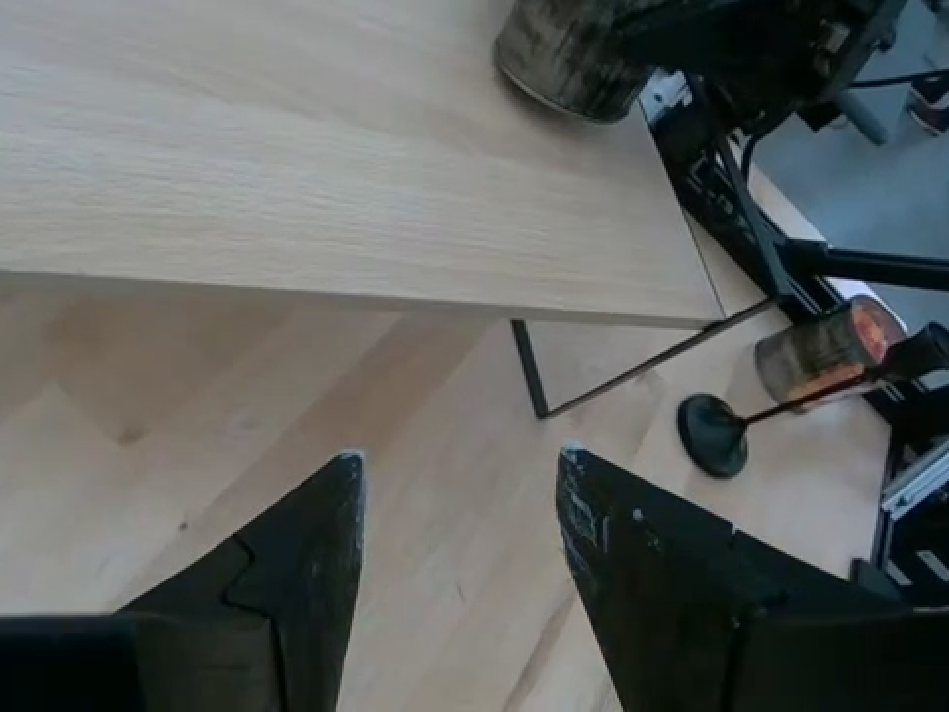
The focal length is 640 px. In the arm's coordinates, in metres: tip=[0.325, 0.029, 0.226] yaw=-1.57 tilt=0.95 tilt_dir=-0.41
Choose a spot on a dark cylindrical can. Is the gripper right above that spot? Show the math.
Dark cylindrical can: pixel (560, 62)
Where the gripper would land: (175, 615)
Offset right in the image ≈ 0.096 m
Offset up in the image ≈ 0.220 m
Image right, in the arm's axes = (cos(yaw), sin(yaw)) = (cos(-1.57), sin(-1.57)) = (0.001, -1.000)
Image up, in the arm's axes = (-sin(yaw), cos(yaw)) = (1.000, 0.001)
Move = offset right · image right + offset up · image up = 0.096 · (0.001, -1.000) + 0.220 · (1.000, 0.001) = (0.220, -0.096) m
Goal = tip + move = (0.325, 0.029) + (0.220, -0.096) = (0.545, -0.067) m
Length of the move = √(0.220² + (-0.096)²) = 0.240 m
Lined up (within 0.02 m)? 0.240 ≥ 0.02, so no
